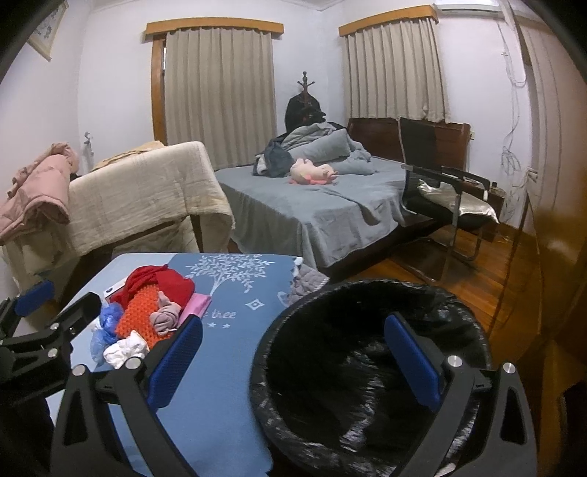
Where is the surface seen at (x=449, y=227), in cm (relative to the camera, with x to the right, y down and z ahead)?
(153.2, -22.7, 182.7)

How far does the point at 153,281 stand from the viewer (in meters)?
0.352

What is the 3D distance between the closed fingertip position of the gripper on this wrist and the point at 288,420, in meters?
0.165

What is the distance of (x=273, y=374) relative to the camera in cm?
26.1

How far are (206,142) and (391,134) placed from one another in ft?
7.526

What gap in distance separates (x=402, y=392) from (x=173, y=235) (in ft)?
6.886

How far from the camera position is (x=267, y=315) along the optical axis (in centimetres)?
36.7

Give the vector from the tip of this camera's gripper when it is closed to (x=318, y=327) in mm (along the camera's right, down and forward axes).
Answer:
(43, 96, 244)

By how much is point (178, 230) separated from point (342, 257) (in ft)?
5.436

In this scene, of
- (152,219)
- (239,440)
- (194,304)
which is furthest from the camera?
(152,219)

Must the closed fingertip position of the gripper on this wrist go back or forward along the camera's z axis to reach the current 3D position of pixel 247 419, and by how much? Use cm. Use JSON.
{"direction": "forward", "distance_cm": 7.8}

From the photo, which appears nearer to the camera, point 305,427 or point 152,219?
point 305,427

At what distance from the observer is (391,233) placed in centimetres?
132.3

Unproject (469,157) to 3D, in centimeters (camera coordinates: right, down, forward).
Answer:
(187.1, -98.4, 170.5)

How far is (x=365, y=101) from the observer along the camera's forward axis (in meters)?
2.475

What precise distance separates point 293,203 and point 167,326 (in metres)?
0.820

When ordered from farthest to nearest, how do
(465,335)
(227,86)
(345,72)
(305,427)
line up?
1. (345,72)
2. (227,86)
3. (465,335)
4. (305,427)

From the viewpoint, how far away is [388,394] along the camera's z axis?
1.079 feet

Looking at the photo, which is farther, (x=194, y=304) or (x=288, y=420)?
(x=194, y=304)

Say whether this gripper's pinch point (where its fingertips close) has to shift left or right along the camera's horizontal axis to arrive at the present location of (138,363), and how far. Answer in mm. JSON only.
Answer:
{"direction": "left", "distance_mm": 61}

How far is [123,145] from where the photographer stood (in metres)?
1.826

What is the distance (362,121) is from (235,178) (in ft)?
6.731

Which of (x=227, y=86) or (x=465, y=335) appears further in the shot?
(x=227, y=86)

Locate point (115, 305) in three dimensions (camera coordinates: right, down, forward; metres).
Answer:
(-0.311, 0.096, 0.295)

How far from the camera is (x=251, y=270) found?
1.607 feet

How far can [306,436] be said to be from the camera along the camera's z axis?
17.7cm

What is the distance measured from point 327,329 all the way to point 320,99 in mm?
3544
